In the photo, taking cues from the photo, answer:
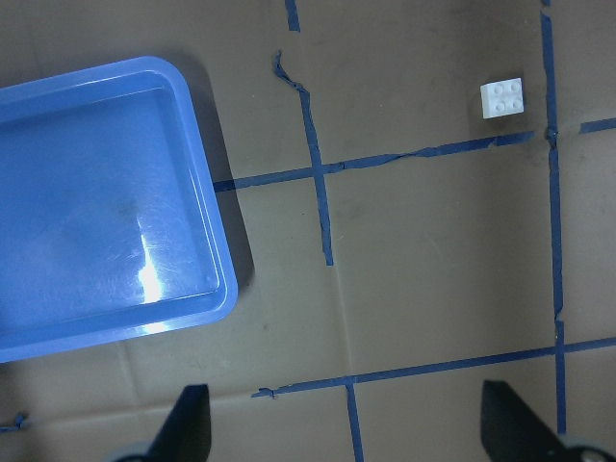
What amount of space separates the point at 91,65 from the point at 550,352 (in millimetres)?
567

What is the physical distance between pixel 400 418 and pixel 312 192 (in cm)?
28.1

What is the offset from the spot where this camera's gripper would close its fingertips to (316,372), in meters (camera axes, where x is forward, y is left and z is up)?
(0.343, 0.005, -0.101)

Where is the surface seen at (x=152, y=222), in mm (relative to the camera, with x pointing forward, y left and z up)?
(468, 164, 9)

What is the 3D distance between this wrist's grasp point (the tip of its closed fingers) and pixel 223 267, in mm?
302

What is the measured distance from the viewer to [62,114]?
44.4 cm

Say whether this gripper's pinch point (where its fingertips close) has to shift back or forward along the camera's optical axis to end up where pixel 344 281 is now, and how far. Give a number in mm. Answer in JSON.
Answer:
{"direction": "forward", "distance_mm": 319}

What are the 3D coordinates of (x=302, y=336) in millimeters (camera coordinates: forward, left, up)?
(494, 8, -116)

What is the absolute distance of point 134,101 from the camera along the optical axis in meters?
0.441

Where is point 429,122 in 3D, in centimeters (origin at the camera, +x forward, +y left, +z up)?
(44.2, -11.8, 10.7)

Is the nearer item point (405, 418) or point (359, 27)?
point (359, 27)

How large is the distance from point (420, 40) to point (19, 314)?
1.672 ft

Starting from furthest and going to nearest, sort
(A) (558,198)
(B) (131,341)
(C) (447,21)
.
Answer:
(B) (131,341) > (A) (558,198) > (C) (447,21)

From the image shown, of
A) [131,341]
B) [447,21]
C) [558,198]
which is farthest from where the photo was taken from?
[131,341]

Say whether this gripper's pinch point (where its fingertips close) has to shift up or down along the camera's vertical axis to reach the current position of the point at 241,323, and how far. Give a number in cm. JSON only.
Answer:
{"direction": "down", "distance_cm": 4.4}

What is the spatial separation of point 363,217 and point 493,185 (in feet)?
0.443

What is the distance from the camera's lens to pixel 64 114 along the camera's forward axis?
1.458ft

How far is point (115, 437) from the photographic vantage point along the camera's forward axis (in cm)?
52.7

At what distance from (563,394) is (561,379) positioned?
1.9 centimetres

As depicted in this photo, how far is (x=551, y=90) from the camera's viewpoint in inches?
17.11

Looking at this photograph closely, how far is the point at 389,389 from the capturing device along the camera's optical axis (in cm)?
50.7

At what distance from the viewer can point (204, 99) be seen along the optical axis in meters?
0.439

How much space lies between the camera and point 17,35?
16.92 inches

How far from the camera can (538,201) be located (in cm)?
45.8

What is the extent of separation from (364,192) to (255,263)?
0.448 ft

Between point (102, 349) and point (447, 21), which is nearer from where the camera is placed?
point (447, 21)
